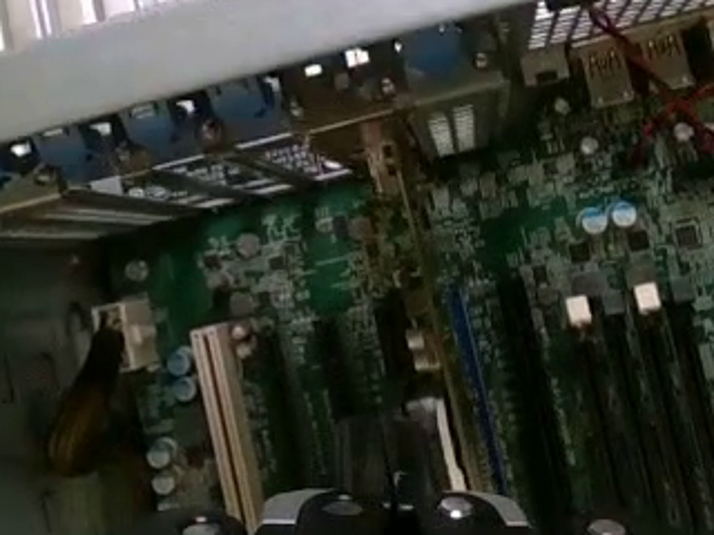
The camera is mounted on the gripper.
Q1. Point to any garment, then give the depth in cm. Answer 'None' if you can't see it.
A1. None

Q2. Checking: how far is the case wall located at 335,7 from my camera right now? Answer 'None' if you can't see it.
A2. approximately 14.6cm

